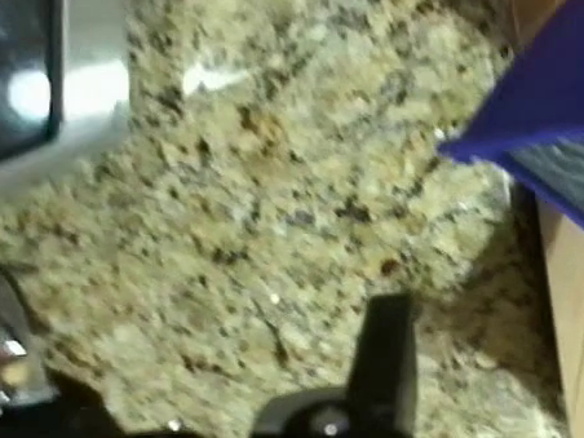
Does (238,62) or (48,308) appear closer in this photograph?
(238,62)

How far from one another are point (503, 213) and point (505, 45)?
81 millimetres

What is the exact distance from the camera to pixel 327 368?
515mm

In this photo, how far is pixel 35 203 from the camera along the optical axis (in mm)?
540

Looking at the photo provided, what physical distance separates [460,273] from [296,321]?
9.4 centimetres

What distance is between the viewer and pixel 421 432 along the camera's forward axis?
50.9cm

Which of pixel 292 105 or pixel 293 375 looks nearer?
pixel 292 105

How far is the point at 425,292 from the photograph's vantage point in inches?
18.96

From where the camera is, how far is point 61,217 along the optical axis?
537 millimetres

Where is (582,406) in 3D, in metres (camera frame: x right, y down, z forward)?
(0.155, 0.102, 0.491)

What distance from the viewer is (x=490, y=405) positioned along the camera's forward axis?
0.490 meters

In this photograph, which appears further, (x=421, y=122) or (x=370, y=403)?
(x=421, y=122)

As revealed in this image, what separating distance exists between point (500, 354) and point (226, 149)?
17.4 centimetres

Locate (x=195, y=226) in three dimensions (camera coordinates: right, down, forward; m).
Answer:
(-0.047, 0.004, 0.513)

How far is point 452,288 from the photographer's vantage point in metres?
0.475

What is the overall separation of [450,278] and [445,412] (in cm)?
7.8

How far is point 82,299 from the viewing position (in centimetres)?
55.1

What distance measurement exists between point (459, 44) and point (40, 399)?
0.299 meters

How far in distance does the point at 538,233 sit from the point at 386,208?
0.076m

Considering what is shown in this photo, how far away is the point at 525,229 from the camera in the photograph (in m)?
0.453

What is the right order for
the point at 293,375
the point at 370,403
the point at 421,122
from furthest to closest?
the point at 293,375 → the point at 421,122 → the point at 370,403

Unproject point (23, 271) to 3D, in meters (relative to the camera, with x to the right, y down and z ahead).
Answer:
(-0.140, 0.029, 0.556)

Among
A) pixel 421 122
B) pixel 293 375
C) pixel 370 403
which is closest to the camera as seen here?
pixel 370 403
